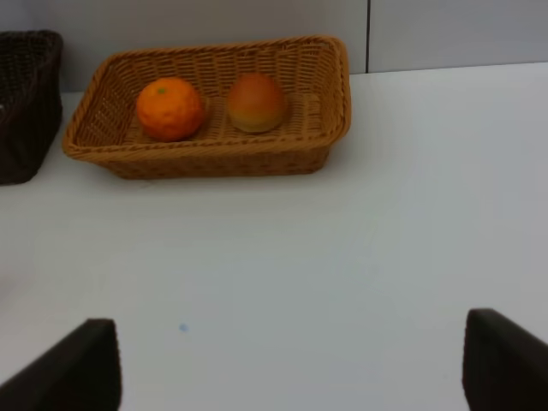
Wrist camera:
Nearer to camera: the point at [513, 335], or the point at [396, 250]?
The point at [513, 335].
Please tell me the depth of the point at [523, 368] as seen from the camera. Roughly is fine. Say it as you would aloud.
Nine centimetres.
Estimate the distance between the camera and the point at [76, 390]. Roughly is fine. Say it as you would aloud.
Ten centimetres.
Please estimate how far the point at [76, 390] lies from the point at [513, 335]. Roughly is fine. Say it as you would aloud.
Eight centimetres.
please estimate depth for the point at [359, 242]
Roughly is fine. Say it as you would aloud.
Forty-four centimetres.
